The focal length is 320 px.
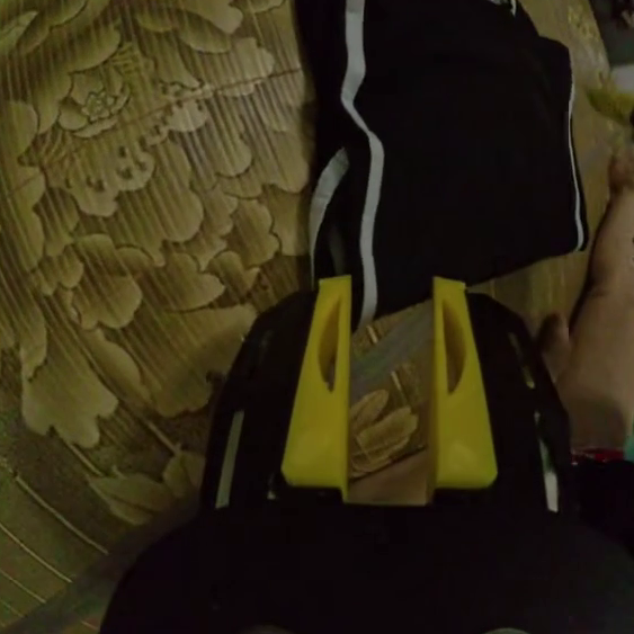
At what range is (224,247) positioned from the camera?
19.4cm

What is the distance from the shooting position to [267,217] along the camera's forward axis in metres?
0.201

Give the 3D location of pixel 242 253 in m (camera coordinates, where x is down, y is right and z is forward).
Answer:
(-0.039, -0.048, 0.199)

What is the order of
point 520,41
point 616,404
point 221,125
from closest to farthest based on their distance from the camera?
point 221,125, point 520,41, point 616,404

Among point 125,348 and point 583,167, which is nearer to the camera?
point 125,348

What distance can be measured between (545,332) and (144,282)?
536 millimetres

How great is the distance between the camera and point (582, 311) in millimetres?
495

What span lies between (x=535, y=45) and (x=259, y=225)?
18.62 inches

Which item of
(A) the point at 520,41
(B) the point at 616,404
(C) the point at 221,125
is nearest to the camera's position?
(C) the point at 221,125

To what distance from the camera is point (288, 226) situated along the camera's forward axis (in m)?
0.210

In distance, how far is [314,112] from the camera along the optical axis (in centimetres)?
19.8

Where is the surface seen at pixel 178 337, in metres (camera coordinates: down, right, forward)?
(0.013, -0.086, 0.191)

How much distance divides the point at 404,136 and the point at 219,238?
161mm

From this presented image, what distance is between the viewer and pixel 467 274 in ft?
0.918

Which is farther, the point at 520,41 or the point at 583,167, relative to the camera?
the point at 583,167

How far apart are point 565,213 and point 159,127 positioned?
1.667 feet

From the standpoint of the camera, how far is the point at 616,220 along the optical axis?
54.2 cm

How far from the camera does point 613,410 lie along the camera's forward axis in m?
0.366

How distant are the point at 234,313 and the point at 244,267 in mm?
30

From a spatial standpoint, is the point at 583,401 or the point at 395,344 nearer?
the point at 395,344

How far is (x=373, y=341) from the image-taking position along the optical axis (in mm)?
264

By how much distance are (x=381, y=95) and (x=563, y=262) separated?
18.58 inches

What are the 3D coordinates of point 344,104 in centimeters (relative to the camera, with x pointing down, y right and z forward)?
(-13.9, 1.1, 18.1)
